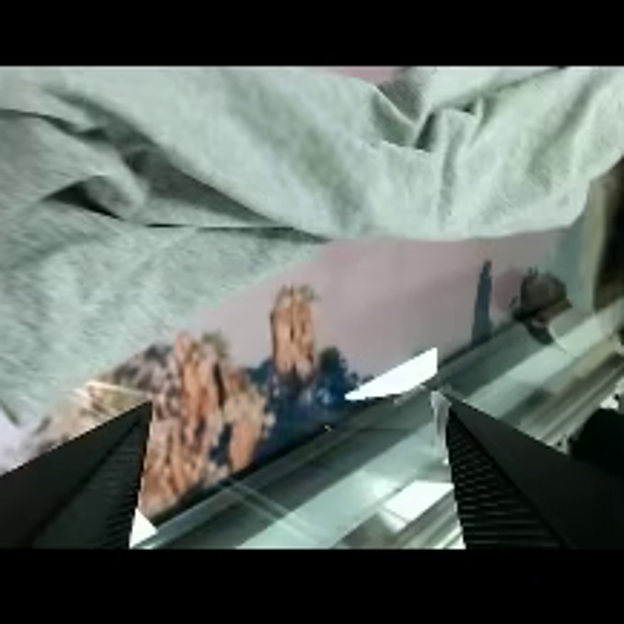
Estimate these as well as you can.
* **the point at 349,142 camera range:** 14 inches
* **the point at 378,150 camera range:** 15 inches
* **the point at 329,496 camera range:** 17 inches
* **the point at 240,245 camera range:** 13 inches
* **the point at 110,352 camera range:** 11 inches
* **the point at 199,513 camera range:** 14 inches
